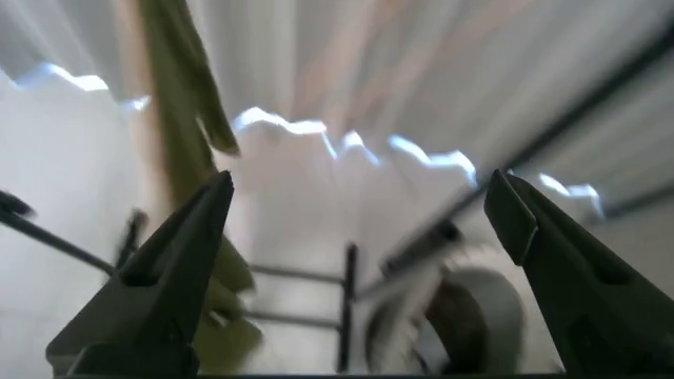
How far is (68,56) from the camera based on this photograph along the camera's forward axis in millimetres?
1207

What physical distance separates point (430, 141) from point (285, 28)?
0.663m

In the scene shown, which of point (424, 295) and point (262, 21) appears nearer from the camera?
point (424, 295)

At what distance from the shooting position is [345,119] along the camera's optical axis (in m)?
1.175

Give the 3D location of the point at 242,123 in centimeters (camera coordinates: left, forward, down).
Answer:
(35.7, 133.3, -25.0)

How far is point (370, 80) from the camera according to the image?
104.3 cm

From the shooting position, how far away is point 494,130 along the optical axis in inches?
46.28

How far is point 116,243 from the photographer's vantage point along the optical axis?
1.075 metres

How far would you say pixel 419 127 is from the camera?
123.5 cm

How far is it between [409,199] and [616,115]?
0.673 m

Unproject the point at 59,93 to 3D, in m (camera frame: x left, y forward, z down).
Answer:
(1.033, 1.271, -0.355)

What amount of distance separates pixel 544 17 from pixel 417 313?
0.732 meters

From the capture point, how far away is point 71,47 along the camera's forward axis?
1.163 meters

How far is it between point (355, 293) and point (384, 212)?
319mm

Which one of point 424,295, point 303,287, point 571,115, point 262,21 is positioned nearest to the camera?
point 571,115

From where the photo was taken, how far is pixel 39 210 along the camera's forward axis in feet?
3.560

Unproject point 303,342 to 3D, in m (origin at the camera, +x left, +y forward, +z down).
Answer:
(0.093, 1.036, 0.473)

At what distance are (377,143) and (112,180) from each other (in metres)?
0.941

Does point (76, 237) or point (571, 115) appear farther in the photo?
point (76, 237)

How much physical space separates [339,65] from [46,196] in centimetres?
104.0

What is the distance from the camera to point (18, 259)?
3.330 ft

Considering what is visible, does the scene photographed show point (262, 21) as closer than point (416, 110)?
Yes

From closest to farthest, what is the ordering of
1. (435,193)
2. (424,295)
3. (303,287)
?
(424,295) → (303,287) → (435,193)
